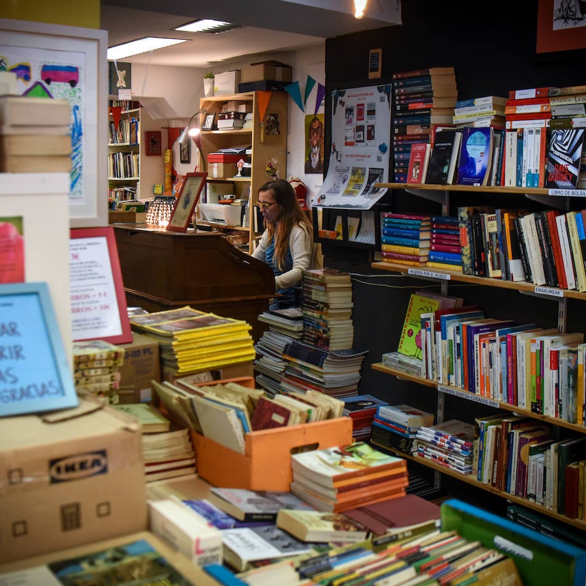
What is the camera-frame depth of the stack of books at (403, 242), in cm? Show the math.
Edges: (405, 214), (405, 264)
True span across the line of sight ≈ 26.3 cm
Apparent span = 264 − 214 = 50 px
Focal length ≈ 730 px
Distance from the camera = focal length × true span / apparent span = 730 × 26.3 / 50 = 384.0 cm
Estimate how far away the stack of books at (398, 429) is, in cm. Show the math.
Edges: (377, 408), (431, 425)
True span across the line of sight ≈ 30.9 cm
Apparent span = √((431 − 377)² + (425 − 408)²) = 57 px
Distance from the camera = focal length × true span / apparent span = 730 × 30.9 / 57 = 395.7 cm
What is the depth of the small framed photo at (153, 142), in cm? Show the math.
Edges: (153, 130), (153, 156)
True span across the line of sight ≈ 30.4 cm
Apparent span = 156 − 130 = 26 px
Distance from the camera = focal length × true span / apparent span = 730 × 30.4 / 26 = 853.5 cm
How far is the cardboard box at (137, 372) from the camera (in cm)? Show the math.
Edges: (139, 333), (140, 402)
True span across the line of sight ≈ 22.2 cm
Apparent span = √((140 − 139)² + (402 − 333)²) = 69 px
Distance from the camera = focal length × true span / apparent span = 730 × 22.2 / 69 = 234.9 cm
